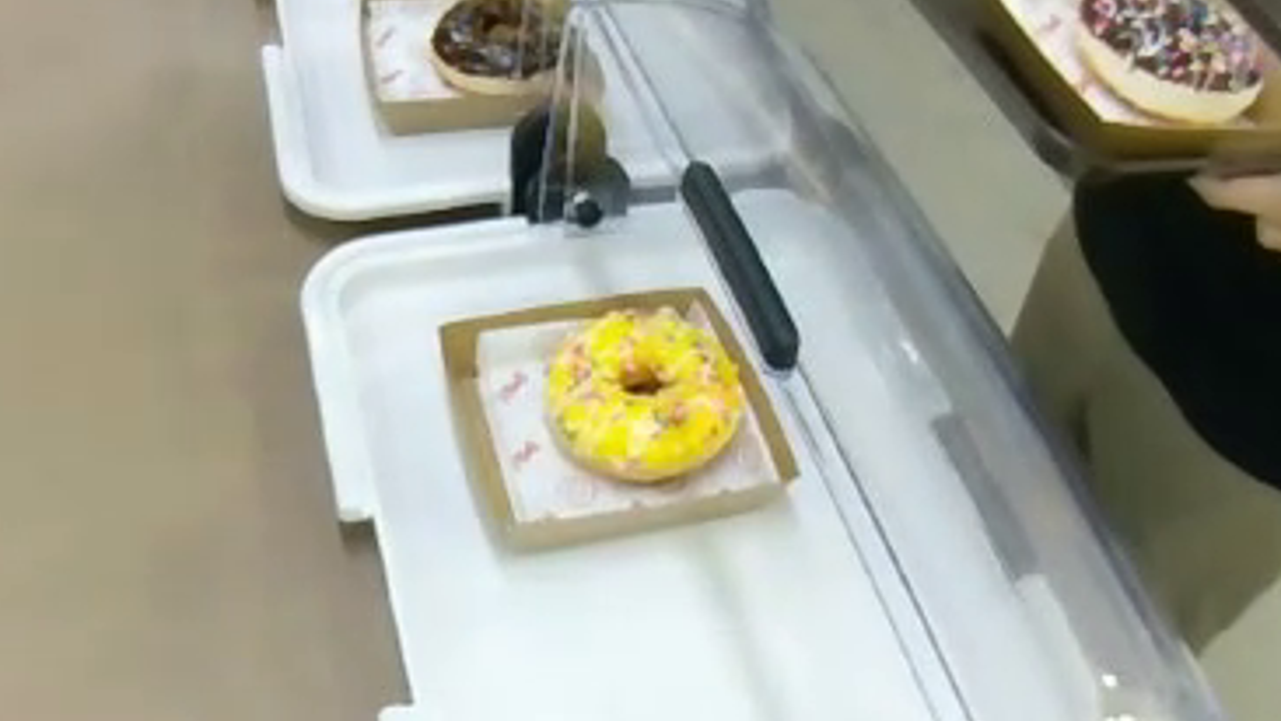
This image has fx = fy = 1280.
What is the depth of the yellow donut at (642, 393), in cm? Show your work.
True size: about 9.3 cm
Edges: (547, 395), (743, 395)
Size in pixels = 743 - 547 = 196 px
Distance from the camera = focal length * true size / size in pixels = 1280 * 9.3 / 196 = 60.7 cm
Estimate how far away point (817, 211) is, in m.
0.452
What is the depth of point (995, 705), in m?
0.339
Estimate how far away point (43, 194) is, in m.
0.730
